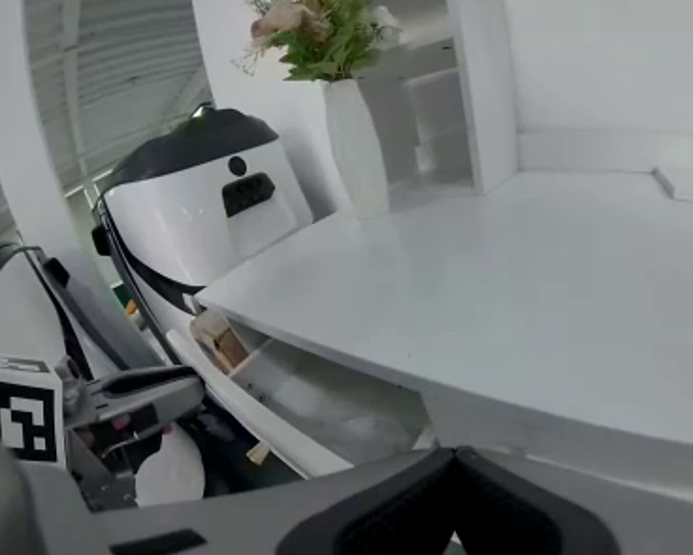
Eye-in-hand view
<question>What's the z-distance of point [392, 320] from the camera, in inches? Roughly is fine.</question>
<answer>8 in.</answer>
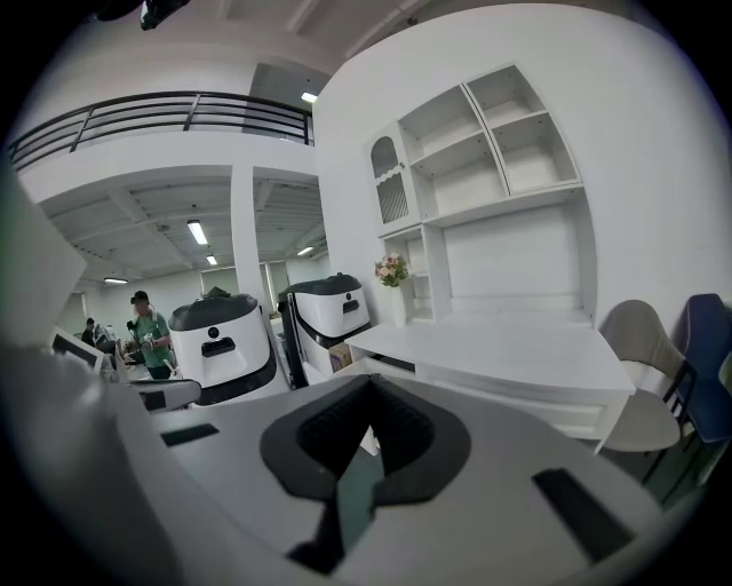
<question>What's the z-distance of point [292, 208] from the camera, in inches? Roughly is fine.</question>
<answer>120 in.</answer>
